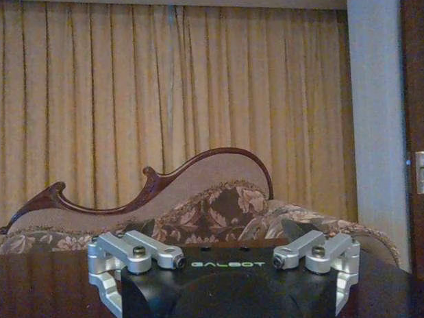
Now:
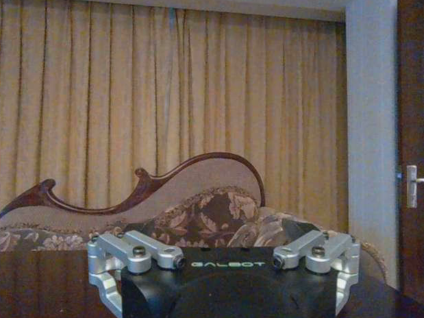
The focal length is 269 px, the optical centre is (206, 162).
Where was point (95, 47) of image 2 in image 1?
[97, 49]
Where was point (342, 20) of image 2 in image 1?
[344, 8]
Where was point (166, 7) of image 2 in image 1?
[165, 5]
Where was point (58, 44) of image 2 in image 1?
[60, 47]
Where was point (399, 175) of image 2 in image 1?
[408, 162]
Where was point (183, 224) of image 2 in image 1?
[193, 220]
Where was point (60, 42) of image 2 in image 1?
[62, 45]
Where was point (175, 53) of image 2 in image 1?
[176, 50]
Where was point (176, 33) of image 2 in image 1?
[176, 31]
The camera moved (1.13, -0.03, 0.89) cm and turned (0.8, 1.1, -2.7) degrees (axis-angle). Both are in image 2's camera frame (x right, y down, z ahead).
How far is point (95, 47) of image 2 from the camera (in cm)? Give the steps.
In image 1: (97, 49)
Lens distortion: small
Corrected for the turn = (97, 49) rotated by (-0.8, -1.1, 2.7) degrees = (97, 47)
Disparity in x = 97 − 95 = 2 px, too small to triangulate
Estimated depth ≈ 215.4 cm
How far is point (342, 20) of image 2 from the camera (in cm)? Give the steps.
In image 1: (344, 8)
Lens distortion: small
Corrected for the turn = (344, 8) rotated by (-0.8, -1.1, 2.7) degrees = (343, 21)
Disparity in x = 343 − 342 = 1 px, too small to triangulate
Estimated depth ≈ 235.9 cm
